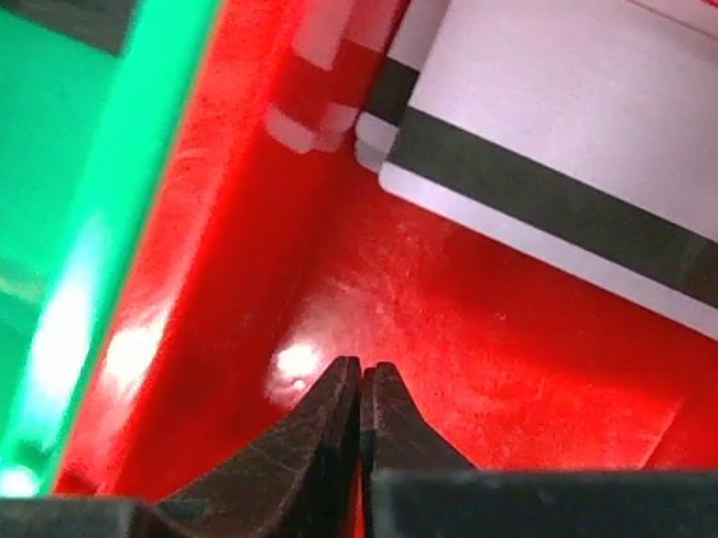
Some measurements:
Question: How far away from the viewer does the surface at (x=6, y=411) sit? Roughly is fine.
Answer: 0.18 m.

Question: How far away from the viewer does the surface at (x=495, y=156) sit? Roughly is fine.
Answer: 0.16 m.

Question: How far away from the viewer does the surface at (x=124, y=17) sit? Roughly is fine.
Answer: 0.16 m.

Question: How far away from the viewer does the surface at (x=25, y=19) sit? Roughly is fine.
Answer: 0.19 m.

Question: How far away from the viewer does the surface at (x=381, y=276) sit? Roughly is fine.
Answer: 0.18 m.

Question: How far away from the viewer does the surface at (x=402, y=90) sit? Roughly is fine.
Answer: 0.16 m.

